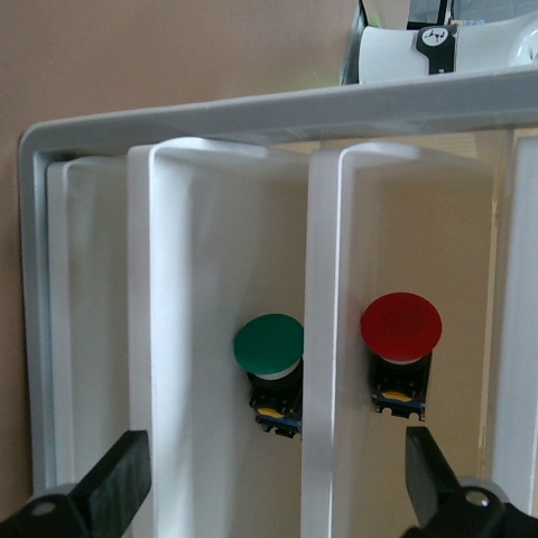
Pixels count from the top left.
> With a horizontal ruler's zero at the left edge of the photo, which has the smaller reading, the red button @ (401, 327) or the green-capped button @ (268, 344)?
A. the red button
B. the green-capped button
B
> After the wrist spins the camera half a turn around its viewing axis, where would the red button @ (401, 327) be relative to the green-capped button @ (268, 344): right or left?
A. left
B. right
A
